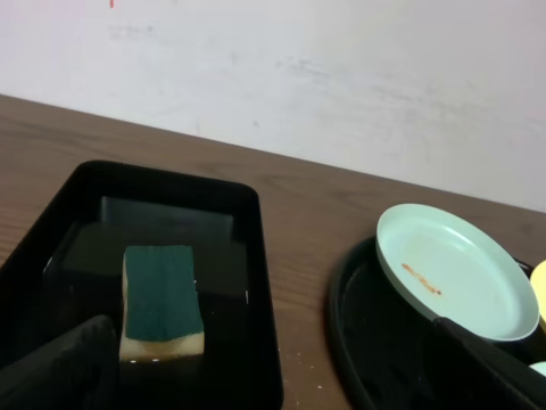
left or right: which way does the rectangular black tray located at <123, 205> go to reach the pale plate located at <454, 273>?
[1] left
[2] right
[2] right
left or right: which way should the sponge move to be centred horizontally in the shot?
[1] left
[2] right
[2] right
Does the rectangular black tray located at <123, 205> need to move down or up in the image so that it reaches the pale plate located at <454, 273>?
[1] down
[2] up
[1] down
